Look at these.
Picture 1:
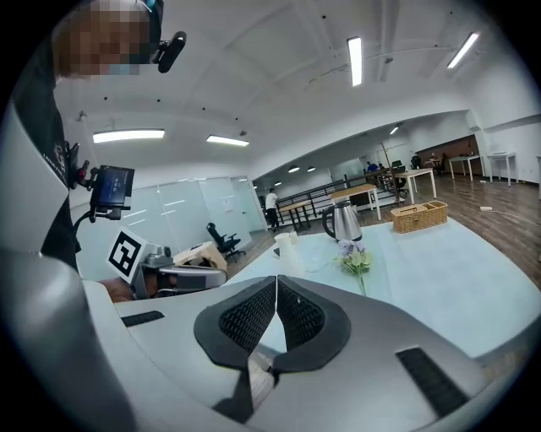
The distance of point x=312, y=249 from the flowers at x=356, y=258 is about 1.1 feet.
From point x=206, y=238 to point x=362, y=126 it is 16.4 feet.
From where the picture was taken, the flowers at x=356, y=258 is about 1.3 feet away.
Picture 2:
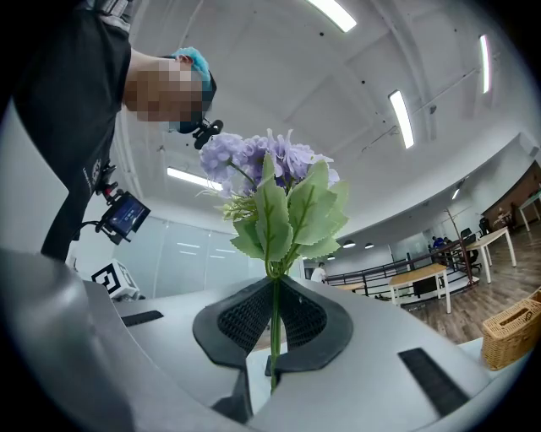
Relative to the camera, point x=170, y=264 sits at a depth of 7.1 feet.
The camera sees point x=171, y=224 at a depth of 8.3 feet.
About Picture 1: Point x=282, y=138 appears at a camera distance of 12.0 feet.
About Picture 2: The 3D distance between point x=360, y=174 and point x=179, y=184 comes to 15.1 feet.
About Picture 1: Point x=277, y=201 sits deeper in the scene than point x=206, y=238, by 5.4 feet.
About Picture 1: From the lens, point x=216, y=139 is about 7.9 feet away.
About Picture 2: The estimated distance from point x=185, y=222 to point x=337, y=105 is 13.5 feet.
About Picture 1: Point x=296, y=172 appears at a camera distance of 17.2 feet.
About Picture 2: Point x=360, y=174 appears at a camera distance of 10.0 feet.
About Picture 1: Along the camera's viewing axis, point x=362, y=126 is 8.4 feet out.
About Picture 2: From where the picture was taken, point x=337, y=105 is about 5.8 feet away.
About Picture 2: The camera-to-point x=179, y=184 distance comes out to 8.3 feet.
